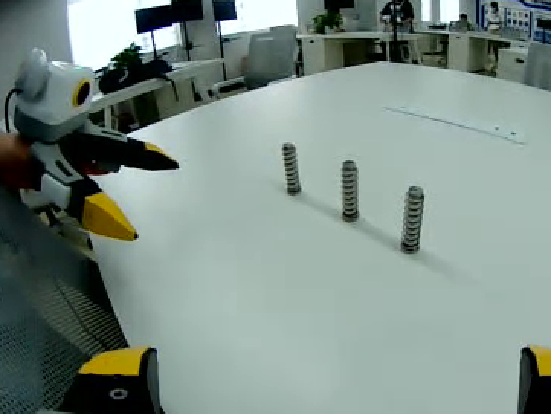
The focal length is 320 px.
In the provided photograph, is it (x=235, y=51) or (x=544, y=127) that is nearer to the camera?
(x=544, y=127)

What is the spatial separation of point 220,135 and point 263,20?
5.19m

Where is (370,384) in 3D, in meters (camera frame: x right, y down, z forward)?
(0.052, 0.108, 0.166)

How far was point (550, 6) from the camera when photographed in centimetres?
396.1

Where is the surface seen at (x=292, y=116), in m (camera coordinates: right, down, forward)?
(0.030, -0.181, 0.628)

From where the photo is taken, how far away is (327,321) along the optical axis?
214 millimetres

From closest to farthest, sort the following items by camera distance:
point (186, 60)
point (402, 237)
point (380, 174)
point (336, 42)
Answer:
point (402, 237)
point (380, 174)
point (336, 42)
point (186, 60)

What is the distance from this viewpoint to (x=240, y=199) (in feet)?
1.24

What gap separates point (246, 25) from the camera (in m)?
4.70

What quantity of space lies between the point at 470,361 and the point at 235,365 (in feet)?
0.50

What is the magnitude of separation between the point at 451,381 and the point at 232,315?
15.9 centimetres

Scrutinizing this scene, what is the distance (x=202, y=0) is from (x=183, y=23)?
0.43m

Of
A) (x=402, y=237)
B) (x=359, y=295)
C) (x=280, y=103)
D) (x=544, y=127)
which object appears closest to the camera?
(x=359, y=295)

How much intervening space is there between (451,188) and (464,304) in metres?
0.17

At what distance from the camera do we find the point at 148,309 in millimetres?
248

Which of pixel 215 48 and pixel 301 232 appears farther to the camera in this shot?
pixel 215 48

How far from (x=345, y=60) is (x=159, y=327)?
4.42m

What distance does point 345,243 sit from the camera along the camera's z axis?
28.1cm

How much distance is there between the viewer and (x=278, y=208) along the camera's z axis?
0.35 meters

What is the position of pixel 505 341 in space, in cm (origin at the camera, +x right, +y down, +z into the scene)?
(14.9, 9.4, 16.0)

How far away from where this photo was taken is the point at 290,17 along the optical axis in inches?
199.20

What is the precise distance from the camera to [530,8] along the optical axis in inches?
170.41

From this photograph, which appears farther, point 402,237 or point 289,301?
point 402,237
